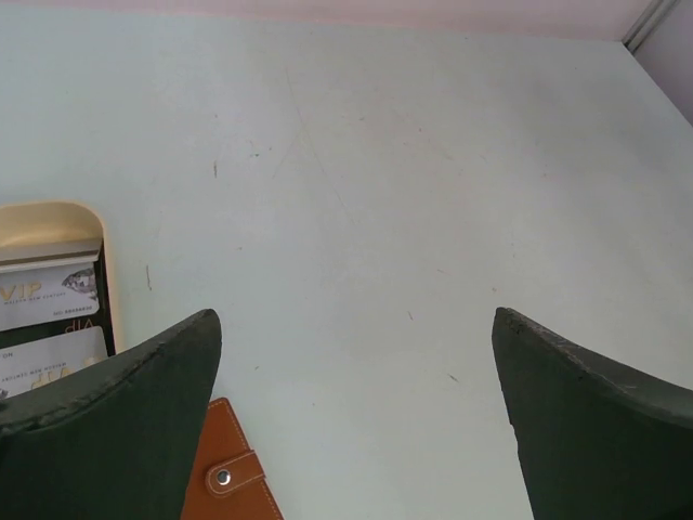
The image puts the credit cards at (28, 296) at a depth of 0.349 metres.
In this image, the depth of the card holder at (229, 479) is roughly 0.317 metres.
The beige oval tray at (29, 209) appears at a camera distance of 0.382 metres.
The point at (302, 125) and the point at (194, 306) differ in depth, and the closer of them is the point at (194, 306).
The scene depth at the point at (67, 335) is 0.343 metres.
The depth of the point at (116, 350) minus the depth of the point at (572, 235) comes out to -0.207 metres.
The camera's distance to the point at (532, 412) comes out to 0.114 metres.
